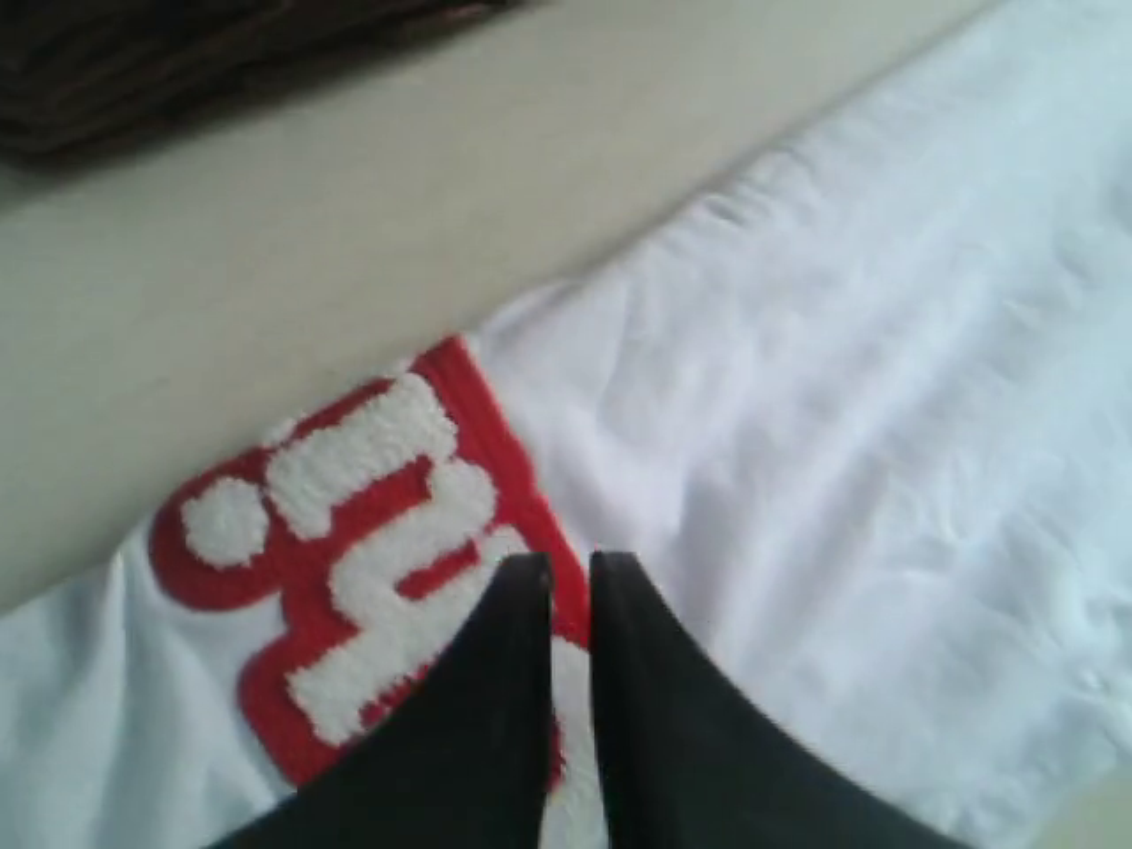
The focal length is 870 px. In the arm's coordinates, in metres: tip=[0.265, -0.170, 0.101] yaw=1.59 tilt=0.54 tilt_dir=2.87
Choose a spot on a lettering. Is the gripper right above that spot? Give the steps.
Lettering: at (356, 513)
Spot straight below the gripper: (491, 571)
Offset right in the picture ≈ -0.037 m
Offset up in the picture ≈ 0.015 m
Picture right, in the arm's axes = (cos(yaw), sin(yaw)) = (cos(1.59), sin(1.59)) = (-0.019, 1.000)
Picture up, in the arm's axes = (-sin(yaw), cos(yaw)) = (-1.000, -0.019)
Move = offset right × picture right + offset up × picture up = -0.037 × (-0.019, 1.000) + 0.015 × (-1.000, -0.019) = (-0.014, -0.037) m
Target = tip + move = (0.265, -0.170) + (-0.014, -0.037) = (0.251, -0.207) m
Length of the move = √((-0.014)² + (-0.037)²) = 0.040 m
Lined up (within 0.02 m)? 0.040 ≥ 0.02, so no
